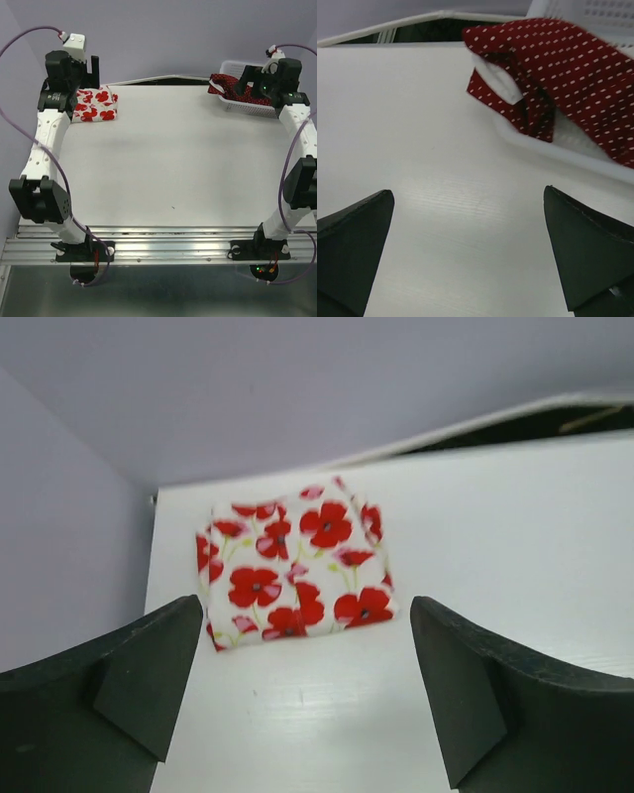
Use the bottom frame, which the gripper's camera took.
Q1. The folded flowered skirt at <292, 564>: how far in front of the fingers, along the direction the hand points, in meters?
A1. Roughly 0.197 meters ahead of the tips.

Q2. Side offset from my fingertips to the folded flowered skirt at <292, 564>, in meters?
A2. I'd say 0.016 meters left.

